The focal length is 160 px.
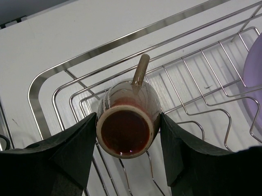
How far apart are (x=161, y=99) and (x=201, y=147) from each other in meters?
0.178

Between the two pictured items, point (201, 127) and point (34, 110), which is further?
point (201, 127)

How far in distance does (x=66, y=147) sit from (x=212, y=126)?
22.4cm

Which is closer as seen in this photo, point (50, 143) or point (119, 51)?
point (50, 143)

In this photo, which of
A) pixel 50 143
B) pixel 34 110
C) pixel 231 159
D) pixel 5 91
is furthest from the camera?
pixel 5 91

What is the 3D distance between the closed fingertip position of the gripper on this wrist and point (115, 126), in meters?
0.036

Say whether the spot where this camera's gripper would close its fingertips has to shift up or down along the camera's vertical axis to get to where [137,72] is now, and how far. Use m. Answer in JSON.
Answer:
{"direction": "up", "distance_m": 0.040}

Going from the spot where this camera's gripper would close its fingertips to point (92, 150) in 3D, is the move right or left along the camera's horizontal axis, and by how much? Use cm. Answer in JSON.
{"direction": "left", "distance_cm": 2.7}

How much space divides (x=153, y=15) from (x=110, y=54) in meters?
0.098

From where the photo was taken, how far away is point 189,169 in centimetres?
6.3

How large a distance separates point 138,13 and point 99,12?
0.219ft

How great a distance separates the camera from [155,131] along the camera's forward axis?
11.6 centimetres

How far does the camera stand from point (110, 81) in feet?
0.828

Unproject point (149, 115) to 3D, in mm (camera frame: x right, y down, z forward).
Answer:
(10, 13, 112)

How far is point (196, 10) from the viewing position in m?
0.151

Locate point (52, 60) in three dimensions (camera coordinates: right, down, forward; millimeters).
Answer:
(-132, -60, 259)

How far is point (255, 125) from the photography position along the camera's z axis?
23.8cm

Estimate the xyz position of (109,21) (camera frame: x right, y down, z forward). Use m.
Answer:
(-0.042, -0.126, 0.266)

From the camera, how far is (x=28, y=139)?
0.244 meters

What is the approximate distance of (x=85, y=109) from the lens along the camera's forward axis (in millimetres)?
248

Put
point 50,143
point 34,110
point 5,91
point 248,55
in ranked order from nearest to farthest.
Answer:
point 50,143 < point 34,110 < point 248,55 < point 5,91

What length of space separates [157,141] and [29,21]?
0.290 metres

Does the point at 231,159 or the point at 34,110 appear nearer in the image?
the point at 231,159

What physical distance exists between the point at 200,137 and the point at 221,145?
0.110 ft

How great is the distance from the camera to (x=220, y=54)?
0.255 m

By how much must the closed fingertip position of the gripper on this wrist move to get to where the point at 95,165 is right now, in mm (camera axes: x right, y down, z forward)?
(-51, 81, 84)

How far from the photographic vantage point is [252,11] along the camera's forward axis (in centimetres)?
26.4
